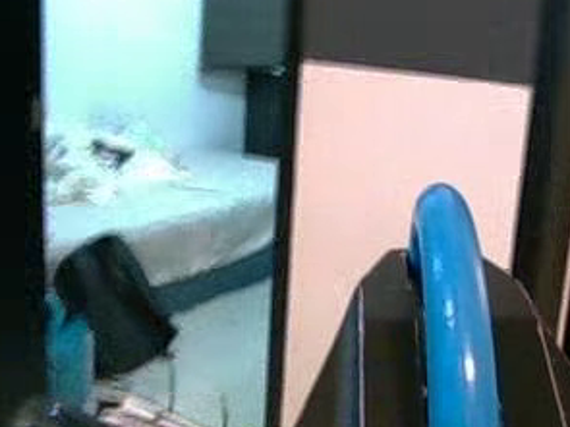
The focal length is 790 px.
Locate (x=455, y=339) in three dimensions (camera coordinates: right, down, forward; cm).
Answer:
(1.5, 1.1, 6.9)

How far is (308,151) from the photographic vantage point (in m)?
1.069

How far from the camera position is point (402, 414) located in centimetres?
7.2

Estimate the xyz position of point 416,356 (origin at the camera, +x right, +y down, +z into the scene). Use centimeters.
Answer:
(1.3, 1.4, 7.7)

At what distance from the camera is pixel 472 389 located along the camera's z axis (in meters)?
0.066

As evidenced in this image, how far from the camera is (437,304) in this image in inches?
2.83

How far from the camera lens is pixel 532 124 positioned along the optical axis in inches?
35.21

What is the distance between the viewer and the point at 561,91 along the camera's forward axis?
0.876m

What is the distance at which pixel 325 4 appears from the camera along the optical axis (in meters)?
0.998

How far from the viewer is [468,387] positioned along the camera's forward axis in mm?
66

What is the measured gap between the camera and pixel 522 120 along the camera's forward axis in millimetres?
899
